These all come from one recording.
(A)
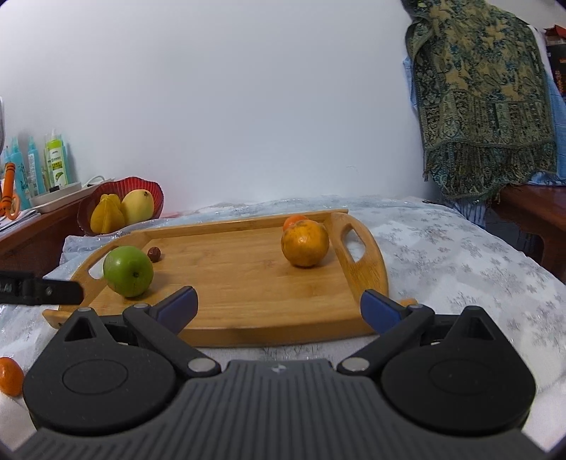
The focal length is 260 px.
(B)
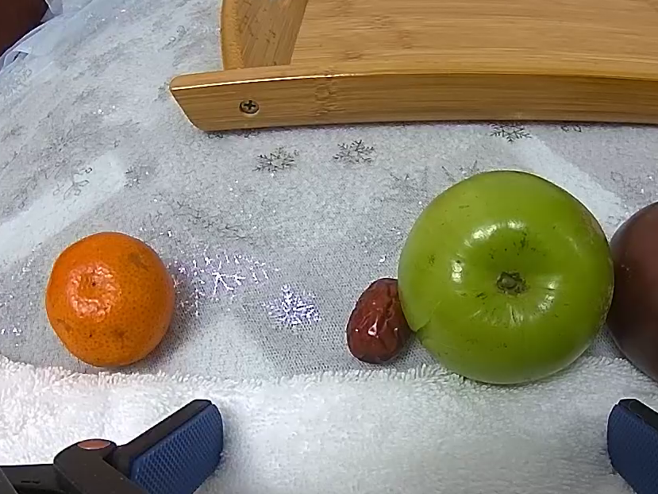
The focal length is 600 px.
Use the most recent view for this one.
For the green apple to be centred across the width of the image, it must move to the left.
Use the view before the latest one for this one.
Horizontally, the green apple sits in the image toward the left.
